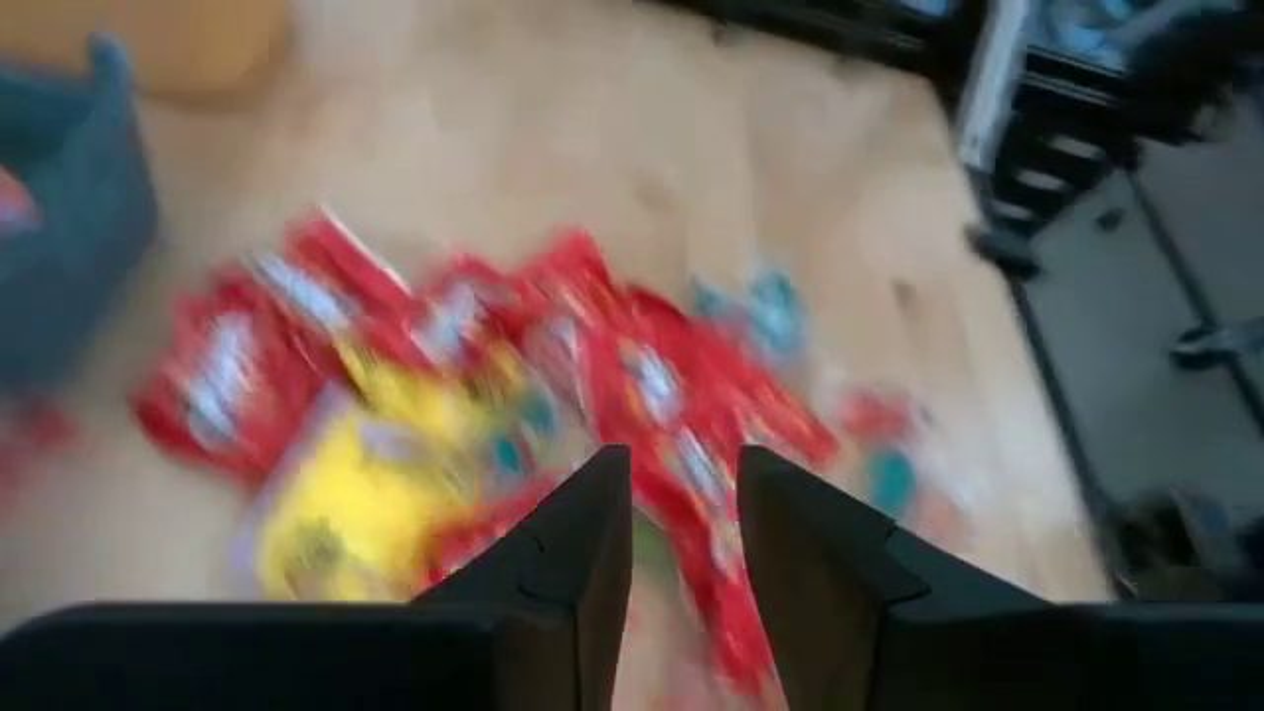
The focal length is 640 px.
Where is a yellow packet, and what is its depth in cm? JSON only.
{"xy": [376, 486], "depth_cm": 25.7}
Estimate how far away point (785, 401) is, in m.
0.316
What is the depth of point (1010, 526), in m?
0.342
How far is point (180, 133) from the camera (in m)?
0.335
